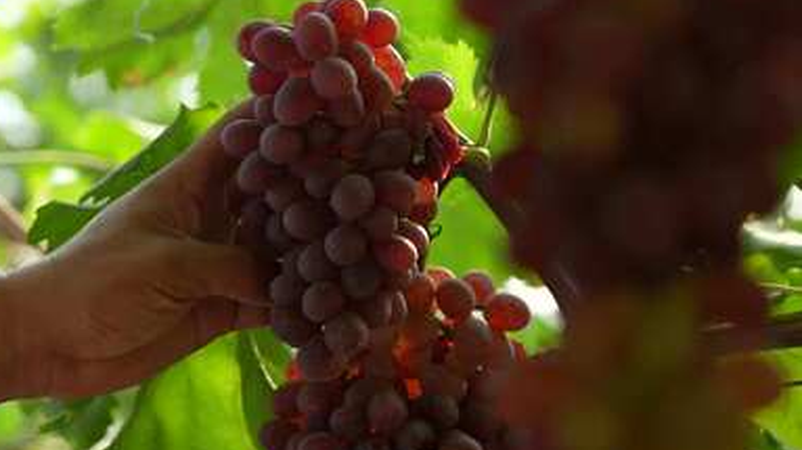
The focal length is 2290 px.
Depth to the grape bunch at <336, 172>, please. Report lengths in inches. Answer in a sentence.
It's roughly 38.1 inches from the lens.
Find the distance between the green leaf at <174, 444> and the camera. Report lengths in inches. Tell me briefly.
Estimated at 47.4 inches.
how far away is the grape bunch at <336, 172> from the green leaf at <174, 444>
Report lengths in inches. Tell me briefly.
Somewhere around 11.2 inches.
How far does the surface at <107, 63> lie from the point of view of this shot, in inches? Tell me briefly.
Somewhere near 54.1 inches.
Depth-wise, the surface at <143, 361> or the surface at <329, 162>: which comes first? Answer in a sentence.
It looks like the surface at <329, 162> is nearer.
